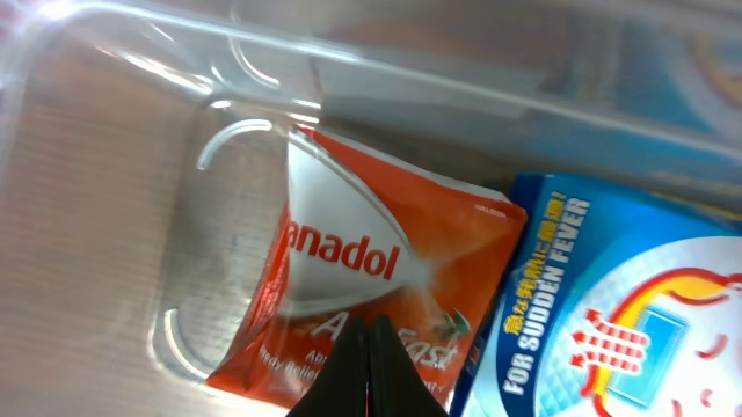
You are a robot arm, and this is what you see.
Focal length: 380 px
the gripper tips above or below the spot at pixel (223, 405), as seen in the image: Above.
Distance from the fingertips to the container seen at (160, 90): 11.6 cm.
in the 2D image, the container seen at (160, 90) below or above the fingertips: Above.
